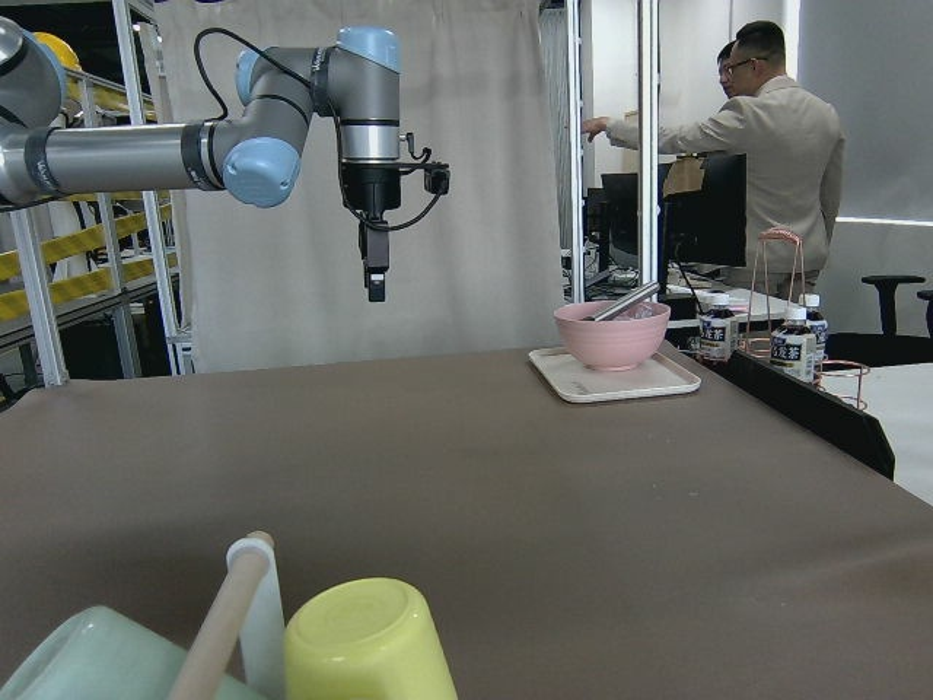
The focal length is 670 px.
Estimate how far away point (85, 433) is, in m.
1.015
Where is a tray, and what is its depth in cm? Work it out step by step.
Pixel: (659, 375)
Endpoints: (541, 373), (700, 382)
Size in pixels = √((700 − 541)² + (382 − 373)²) = 159 px
Real size ≈ 25.6 cm
Depth = focal length × real size / size in pixels = 670 × 25.6 / 159 = 107.9 cm
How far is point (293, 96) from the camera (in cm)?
68.5
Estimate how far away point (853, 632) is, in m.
0.469
